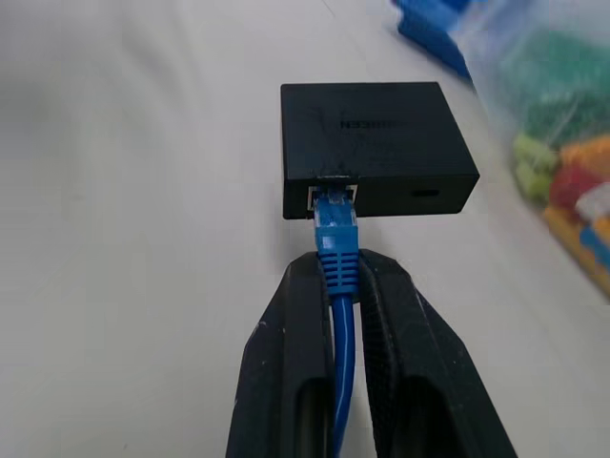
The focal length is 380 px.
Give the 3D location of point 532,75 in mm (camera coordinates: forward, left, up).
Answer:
(253, -160, 104)

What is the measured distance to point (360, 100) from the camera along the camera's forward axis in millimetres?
120

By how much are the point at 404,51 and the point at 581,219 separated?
0.836 feet

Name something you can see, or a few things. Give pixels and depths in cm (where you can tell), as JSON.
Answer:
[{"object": "cable", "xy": [336, 250]}, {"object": "box", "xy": [376, 145], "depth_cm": 10.8}]

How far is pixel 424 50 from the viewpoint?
0.423 metres

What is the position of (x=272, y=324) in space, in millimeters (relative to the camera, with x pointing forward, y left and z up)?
(71, 5, -18)

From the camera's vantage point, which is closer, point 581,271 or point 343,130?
point 343,130

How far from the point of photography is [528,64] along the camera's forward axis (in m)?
0.253

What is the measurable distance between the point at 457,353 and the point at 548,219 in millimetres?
254

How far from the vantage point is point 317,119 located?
11.5 centimetres

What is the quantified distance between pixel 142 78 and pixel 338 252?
180mm

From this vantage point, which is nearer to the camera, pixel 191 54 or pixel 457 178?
pixel 457 178

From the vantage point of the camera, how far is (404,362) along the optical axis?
0.198 ft

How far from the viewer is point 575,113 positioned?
0.242m

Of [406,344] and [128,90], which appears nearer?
[406,344]

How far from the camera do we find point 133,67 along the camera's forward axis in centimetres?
21.8

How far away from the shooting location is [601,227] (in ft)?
0.760

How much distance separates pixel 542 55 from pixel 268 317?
0.274 m
